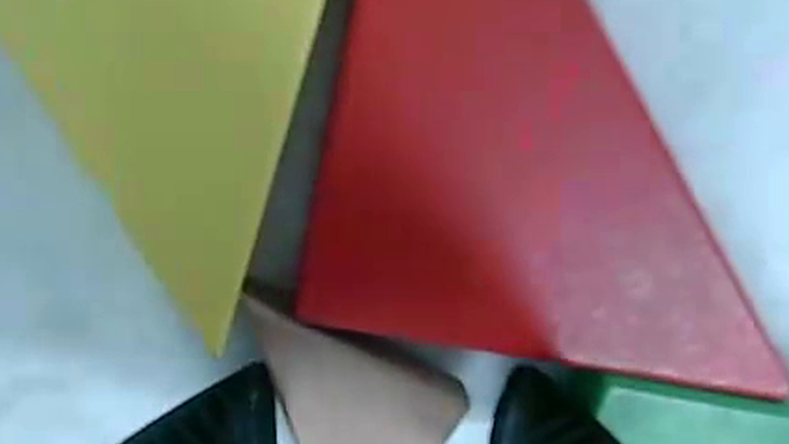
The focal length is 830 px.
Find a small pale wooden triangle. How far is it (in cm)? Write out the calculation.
Location: (353, 418)
Edge pixels: (294, 439), (456, 381)
Apparent span = sqrt((456 - 294)^2 + (439 - 381)^2) = 172 px
True span ≈ 2.4 cm
Distance = focal length * true span / apparent span = 830 * 2.4 / 172 = 11.6 cm
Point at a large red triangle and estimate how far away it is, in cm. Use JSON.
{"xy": [498, 140], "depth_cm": 10.2}
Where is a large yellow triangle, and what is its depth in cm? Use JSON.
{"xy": [136, 30], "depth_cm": 9.3}
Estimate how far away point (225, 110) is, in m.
0.097
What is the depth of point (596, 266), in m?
0.108
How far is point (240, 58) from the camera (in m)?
0.094
